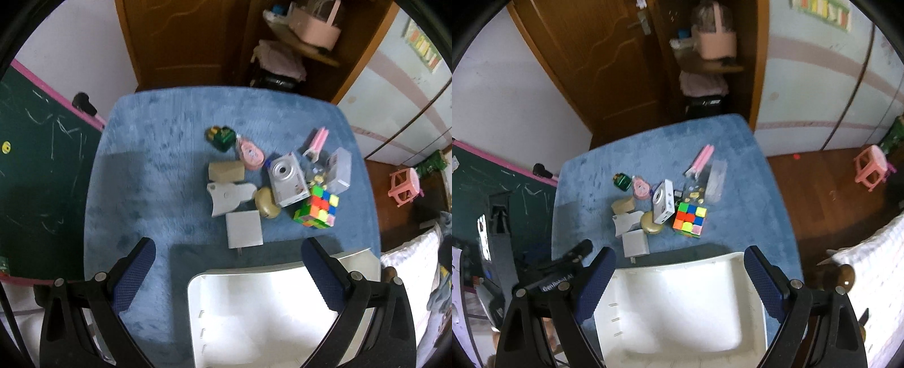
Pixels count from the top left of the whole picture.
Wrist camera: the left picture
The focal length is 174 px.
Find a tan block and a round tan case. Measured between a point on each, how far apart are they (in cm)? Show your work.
Tan block: pixel (226, 172), depth ~ 25.7 cm
Round tan case: pixel (267, 203), depth ~ 25.9 cm
Offset across the image ~ 7.8 cm
Depth offset = 25.9 - 25.7 = 0.2 cm
Straight-line distance = sqrt(offset across the image**2 + depth offset**2) = sqrt(7.8**2 + 0.2**2) = 7.8 cm
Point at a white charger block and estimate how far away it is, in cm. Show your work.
Location: (244, 230)
Edge pixels: (242, 211), (246, 247)
Size in the image = sqrt((246 - 242)**2 + (247 - 211)**2) = 36 px
Actual size ~ 5.3 cm
Distance from the camera = focal length * actual size / size in the image = 174 * 5.3 / 36 = 25.6 cm
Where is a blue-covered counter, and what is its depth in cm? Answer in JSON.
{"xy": [147, 176], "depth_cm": 27.0}
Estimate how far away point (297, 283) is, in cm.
23.0
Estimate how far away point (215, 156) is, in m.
0.293
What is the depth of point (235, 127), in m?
0.319
